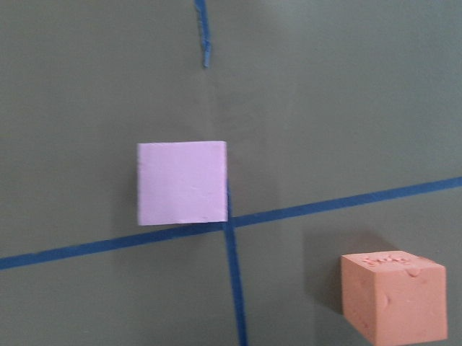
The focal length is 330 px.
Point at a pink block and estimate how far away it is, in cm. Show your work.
Pixel: (182, 176)
Edges: (138, 184), (226, 181)
Size in the image = sqrt((226 - 138)^2 + (184 - 181)^2) = 88 px
True size ≈ 6.3 cm
Distance = focal length * true size / size in the image = 330 * 6.3 / 88 = 23.6 cm
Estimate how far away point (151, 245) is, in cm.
29.5
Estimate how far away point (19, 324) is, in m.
0.281
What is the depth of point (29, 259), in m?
0.283
